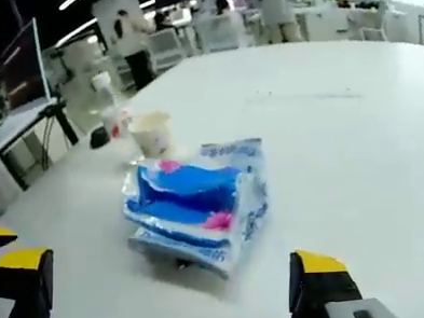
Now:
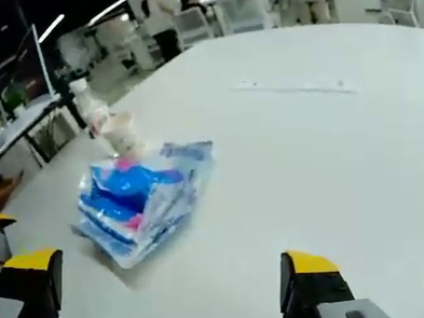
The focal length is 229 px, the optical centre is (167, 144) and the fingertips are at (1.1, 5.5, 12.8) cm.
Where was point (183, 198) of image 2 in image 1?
[259, 191]
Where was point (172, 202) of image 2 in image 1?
[252, 195]
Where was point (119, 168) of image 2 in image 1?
[165, 169]
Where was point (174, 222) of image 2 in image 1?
[257, 216]
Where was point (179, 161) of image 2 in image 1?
[229, 159]
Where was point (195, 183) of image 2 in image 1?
[262, 178]
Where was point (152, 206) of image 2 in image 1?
[242, 200]
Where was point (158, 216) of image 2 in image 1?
[244, 212]
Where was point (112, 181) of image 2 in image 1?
[167, 182]
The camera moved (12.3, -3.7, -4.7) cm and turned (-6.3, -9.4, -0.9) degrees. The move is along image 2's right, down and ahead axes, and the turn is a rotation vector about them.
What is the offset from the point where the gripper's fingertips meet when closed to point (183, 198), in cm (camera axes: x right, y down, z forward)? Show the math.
In image 1: (259, 191)
Lens distortion: small
Corrected for the turn = (259, 191) rotated by (6.3, 9.4, 0.9) degrees = (303, 170)
Parallax in x = 303 - 183 = 120 px
Pixels from centre = 303 - 167 = 136 px
Depth = (focal length * move right - pixels from centre * move ahead) / parallax = (229 * 12.3 - 136 * (-4.7)) / 120 = (2816.7 - (-639.2)) / 120 = 3455.9 / 120 = 28.8 cm
Right of the camera = (x - centre x) * depth / focal length = (183 - 167) * 28.8 / 229 = 2.0 cm
Down from the camera = (y - centre y) * depth / focal length = (198 - 144) * 28.8 / 229 = 6.8 cm
Offset = (right, down, depth) - fingertips = (2.0, 6.8, 28.8) - (1.1, 5.5, 12.8) = (0.9, 1.3, 16.0) cm
If I closed now, would that point be between the fingertips? no
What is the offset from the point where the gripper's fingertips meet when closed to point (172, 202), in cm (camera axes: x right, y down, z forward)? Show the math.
In image 1: (252, 195)
Lens distortion: small
Corrected for the turn = (252, 195) rotated by (6.3, 9.4, 0.9) degrees = (295, 174)
Parallax in x = 295 - 172 = 123 px
Pixels from centre = 295 - 167 = 128 px
Depth = (focal length * move right - pixels from centre * move ahead) / parallax = (229 * 12.3 - 128 * (-4.7)) / 123 = (2816.7 - (-601.6)) / 123 = 3418.3 / 123 = 27.8 cm
Right of the camera = (x - centre x) * depth / focal length = (172 - 167) * 27.8 / 229 = 0.6 cm
Down from the camera = (y - centre y) * depth / focal length = (202 - 144) * 27.8 / 229 = 7.0 cm
Offset = (right, down, depth) - fingertips = (0.6, 7.0, 27.8) - (1.1, 5.5, 12.8) = (-0.5, 1.5, 15.0) cm
If I closed now, would that point be between the fingertips? no
